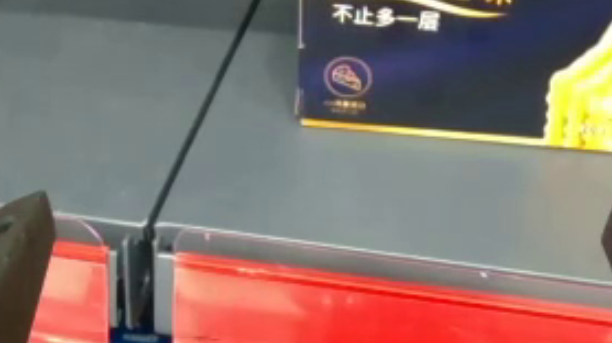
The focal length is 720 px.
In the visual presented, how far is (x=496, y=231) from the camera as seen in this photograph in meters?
0.240

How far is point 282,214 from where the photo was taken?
0.246 m

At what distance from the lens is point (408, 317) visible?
0.228 m

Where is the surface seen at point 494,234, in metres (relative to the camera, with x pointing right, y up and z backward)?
(0.062, -0.021, -0.239)

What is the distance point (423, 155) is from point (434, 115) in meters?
0.016

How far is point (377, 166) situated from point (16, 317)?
7.11 inches

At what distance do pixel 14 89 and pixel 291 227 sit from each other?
0.146m

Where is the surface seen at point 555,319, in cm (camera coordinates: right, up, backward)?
(7.7, -4.6, -22.1)

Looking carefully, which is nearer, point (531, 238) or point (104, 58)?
point (531, 238)

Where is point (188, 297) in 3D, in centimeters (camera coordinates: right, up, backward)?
(-3.9, -4.2, -23.6)

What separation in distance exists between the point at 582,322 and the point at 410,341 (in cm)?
5.3

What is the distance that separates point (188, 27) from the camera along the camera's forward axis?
0.348m

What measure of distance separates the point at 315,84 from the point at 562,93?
8.8cm

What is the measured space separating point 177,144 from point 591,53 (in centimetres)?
15.1

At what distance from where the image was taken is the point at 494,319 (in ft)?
0.735

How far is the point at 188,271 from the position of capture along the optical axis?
0.768ft

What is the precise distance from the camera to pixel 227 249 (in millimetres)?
241

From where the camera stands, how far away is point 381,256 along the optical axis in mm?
231

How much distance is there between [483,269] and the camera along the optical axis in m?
0.227

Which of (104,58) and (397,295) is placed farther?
(104,58)

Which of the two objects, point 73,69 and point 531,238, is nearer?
point 531,238
